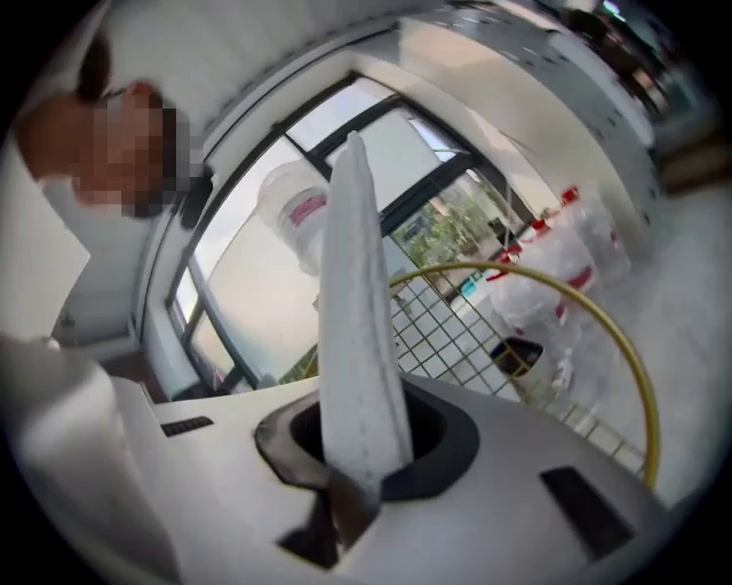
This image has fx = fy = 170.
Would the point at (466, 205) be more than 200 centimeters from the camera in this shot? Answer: No.
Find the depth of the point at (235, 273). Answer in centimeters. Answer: 134
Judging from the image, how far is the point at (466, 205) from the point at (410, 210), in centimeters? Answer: 50
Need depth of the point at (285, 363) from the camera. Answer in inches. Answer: 53
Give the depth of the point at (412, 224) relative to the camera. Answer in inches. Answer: 46
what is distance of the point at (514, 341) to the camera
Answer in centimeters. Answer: 60
